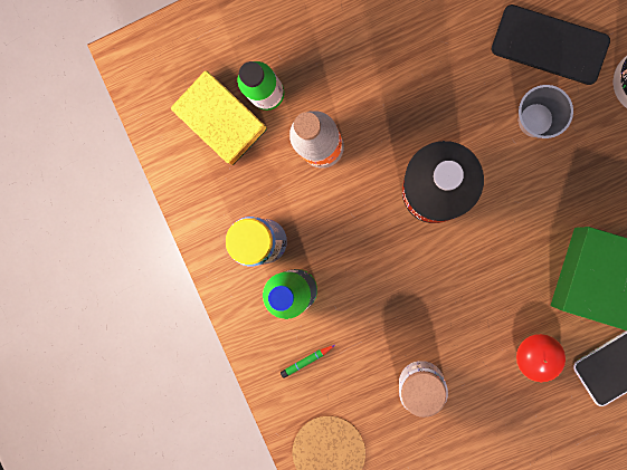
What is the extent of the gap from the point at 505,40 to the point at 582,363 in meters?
0.449

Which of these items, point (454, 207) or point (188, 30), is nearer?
point (454, 207)

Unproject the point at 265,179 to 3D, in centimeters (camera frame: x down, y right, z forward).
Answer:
(-7.8, -6.7, 124.4)

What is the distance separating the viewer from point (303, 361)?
4.029ft

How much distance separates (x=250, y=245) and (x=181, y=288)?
31.76 inches

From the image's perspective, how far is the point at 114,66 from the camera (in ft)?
4.148

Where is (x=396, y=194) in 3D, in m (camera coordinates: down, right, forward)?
(-0.056, 0.114, 1.228)

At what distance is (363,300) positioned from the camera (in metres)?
1.231

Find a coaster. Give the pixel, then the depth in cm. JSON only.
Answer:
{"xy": [329, 452], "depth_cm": 123.0}

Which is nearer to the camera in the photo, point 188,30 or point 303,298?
point 303,298

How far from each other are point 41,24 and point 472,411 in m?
1.259

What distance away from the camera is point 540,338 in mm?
1167

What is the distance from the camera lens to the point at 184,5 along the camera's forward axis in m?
1.256

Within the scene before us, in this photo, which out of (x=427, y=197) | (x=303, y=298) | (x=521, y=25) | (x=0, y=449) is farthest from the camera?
(x=0, y=449)

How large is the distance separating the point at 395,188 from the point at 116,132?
0.858m

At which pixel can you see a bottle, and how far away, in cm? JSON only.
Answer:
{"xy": [442, 182], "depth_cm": 91.5}

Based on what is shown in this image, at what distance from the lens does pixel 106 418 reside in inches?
74.17

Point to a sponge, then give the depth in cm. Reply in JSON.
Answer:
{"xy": [218, 117], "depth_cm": 121.2}

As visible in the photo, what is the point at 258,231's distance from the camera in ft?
3.595

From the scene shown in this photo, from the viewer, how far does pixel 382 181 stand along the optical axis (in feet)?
4.036
